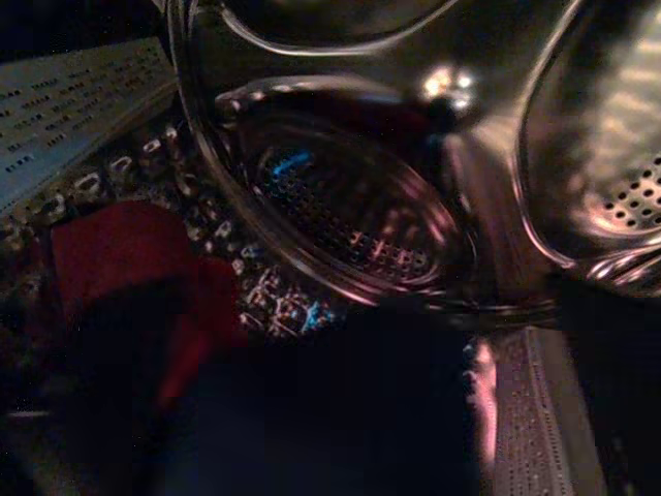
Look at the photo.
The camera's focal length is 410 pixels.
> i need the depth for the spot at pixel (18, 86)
about 21.8 centimeters
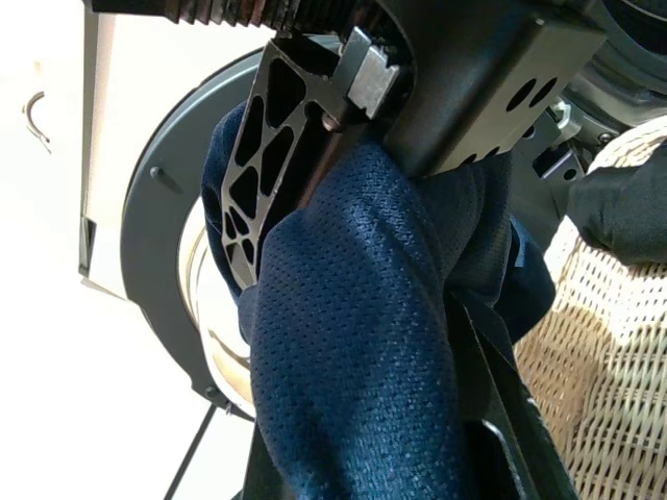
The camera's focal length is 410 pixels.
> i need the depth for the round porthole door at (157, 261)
about 34.7 centimeters
